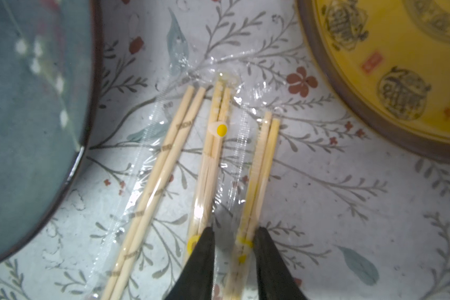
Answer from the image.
What left/right and up/down correction puts the blue-grey plate near (x=41, y=27) dead ahead of the jaws?
[A] right 10.1 centimeters, then up 9.4 centimeters
[B] right 10.1 centimeters, then down 9.4 centimeters
[C] left 10.1 centimeters, then down 9.4 centimeters
[D] left 10.1 centimeters, then up 9.4 centimeters
D
What left/right and up/down correction puts the yellow plate near (x=400, y=42) dead ahead of the jaws?
[A] left 7.5 centimeters, then down 8.8 centimeters
[B] left 7.5 centimeters, then up 8.8 centimeters
[C] right 7.5 centimeters, then up 8.8 centimeters
[D] right 7.5 centimeters, then down 8.8 centimeters
C
How far in front of the end effector tip, along its axis, is the blue-grey plate near (x=41, y=27)?
[A] 1.4 centimeters
[B] 4.2 centimeters
[C] 7.2 centimeters
[D] 2.4 centimeters
B
